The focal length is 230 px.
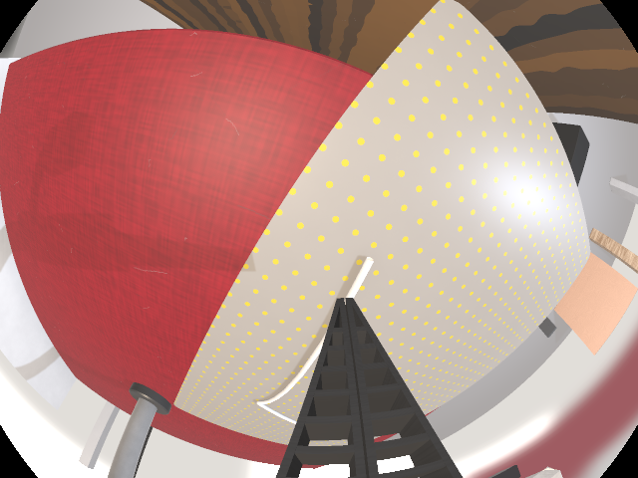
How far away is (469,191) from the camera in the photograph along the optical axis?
5.41 inches

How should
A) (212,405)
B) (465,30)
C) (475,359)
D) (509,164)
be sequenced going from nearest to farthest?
1. (465,30)
2. (509,164)
3. (475,359)
4. (212,405)

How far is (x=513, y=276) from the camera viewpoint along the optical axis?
17.0 centimetres

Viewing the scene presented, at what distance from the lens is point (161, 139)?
4.75 inches

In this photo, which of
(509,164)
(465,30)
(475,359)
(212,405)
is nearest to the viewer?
(465,30)

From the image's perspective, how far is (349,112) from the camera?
11.9cm

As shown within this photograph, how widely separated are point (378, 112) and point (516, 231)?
15.9cm

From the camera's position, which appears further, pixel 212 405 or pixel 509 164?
pixel 212 405

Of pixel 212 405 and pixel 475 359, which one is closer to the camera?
pixel 475 359

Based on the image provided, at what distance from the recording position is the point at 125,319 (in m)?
0.193

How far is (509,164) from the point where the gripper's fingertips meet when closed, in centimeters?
16.4

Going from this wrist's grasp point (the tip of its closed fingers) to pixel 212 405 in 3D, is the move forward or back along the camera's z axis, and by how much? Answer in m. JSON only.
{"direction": "forward", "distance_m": 0.150}

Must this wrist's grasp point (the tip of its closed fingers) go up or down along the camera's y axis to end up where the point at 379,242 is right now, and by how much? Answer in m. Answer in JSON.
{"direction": "up", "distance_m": 0.036}

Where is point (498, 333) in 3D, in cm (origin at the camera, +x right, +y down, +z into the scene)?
(22.3, 11.7, 20.6)

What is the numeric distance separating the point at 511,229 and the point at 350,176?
151 millimetres

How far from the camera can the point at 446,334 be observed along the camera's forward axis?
19.7 centimetres

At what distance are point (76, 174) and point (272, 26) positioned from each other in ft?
1.908

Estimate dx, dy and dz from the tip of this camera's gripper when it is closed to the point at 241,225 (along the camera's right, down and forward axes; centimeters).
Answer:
(-6.5, -4.7, 2.7)

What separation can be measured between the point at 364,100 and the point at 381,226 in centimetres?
8.1

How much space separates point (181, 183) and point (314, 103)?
101mm

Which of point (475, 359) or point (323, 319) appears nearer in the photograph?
point (323, 319)

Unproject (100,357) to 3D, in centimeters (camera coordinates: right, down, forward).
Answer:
(-41.2, 22.3, 24.9)

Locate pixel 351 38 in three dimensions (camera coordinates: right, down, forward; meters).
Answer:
(0.074, -0.457, 0.378)

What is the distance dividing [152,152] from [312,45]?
0.612 meters

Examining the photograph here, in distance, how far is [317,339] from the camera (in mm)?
192

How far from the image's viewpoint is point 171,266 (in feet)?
0.529

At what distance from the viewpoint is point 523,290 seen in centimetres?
17.9
